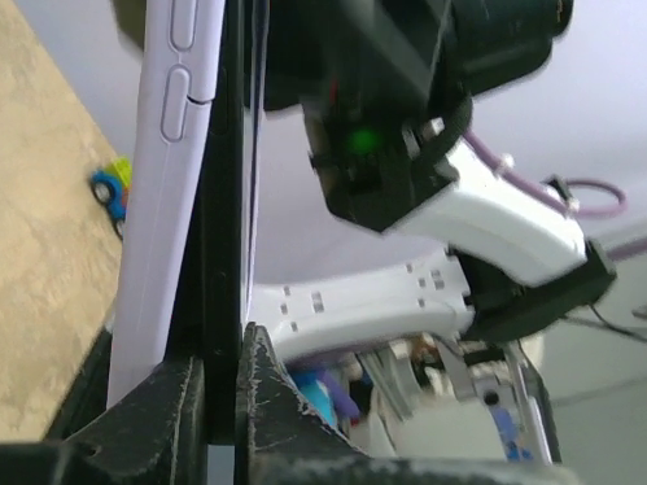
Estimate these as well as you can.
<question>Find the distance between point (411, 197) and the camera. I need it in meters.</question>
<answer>0.298</answer>
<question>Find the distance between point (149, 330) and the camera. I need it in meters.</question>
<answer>0.105</answer>
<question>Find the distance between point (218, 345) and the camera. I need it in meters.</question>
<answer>0.113</answer>
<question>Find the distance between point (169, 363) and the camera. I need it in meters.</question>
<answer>0.108</answer>
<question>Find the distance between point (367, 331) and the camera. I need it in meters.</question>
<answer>0.476</answer>
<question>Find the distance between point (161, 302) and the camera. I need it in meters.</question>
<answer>0.103</answer>
